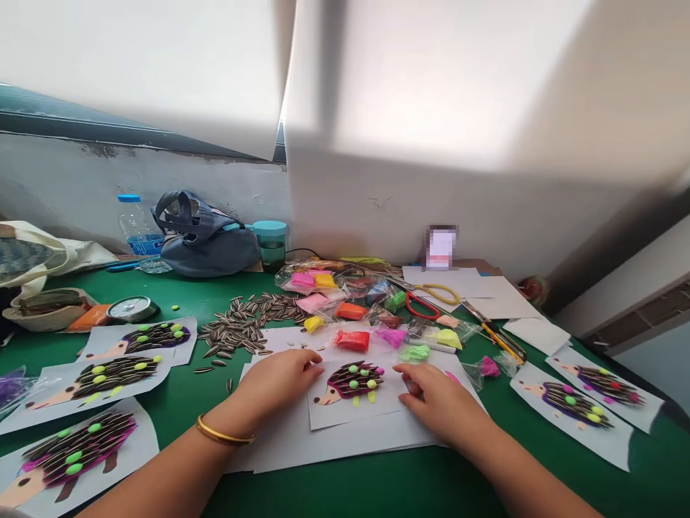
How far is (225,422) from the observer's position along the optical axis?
0.237m

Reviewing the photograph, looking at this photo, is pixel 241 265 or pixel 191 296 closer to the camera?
pixel 191 296

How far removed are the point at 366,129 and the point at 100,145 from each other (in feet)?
1.641

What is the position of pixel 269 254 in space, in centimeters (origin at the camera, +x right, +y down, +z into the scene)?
(-18.5, -1.5, 58.4)

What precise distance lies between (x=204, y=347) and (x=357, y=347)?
0.261 metres

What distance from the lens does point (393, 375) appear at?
0.361 m

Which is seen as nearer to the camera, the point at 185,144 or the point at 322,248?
the point at 185,144

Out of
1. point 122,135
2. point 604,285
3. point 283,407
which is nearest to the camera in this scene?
point 283,407

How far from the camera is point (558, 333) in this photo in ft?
1.489

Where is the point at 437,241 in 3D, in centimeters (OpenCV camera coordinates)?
(25.3, -6.5, 61.1)

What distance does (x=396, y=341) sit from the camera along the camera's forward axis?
1.317 feet

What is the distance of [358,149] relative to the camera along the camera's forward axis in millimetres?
480

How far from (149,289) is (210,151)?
1.339 feet

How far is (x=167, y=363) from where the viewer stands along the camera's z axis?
374 mm

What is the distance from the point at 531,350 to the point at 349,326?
370 millimetres

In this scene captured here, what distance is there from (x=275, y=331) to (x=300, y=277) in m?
0.155

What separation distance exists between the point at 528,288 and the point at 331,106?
92.8cm

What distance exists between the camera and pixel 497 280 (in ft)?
1.947

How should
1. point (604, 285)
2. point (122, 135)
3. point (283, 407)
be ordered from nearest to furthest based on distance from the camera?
point (283, 407) → point (122, 135) → point (604, 285)

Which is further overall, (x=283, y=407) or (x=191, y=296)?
(x=191, y=296)

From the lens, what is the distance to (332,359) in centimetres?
38.4

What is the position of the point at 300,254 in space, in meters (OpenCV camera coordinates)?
(-0.126, -0.015, 0.673)

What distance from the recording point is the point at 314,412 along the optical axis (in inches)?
12.19
